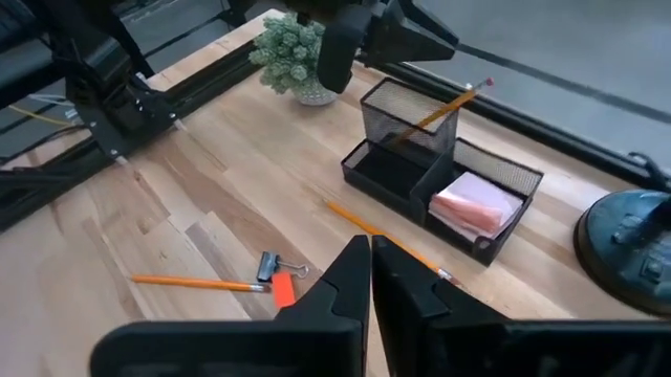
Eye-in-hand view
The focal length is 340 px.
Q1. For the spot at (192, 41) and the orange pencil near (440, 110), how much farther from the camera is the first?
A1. 198.3 centimeters.

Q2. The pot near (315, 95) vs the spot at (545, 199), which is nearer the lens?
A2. The spot at (545, 199).

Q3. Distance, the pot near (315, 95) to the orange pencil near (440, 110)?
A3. 21.4 centimeters.

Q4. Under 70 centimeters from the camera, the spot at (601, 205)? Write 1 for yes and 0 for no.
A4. 1

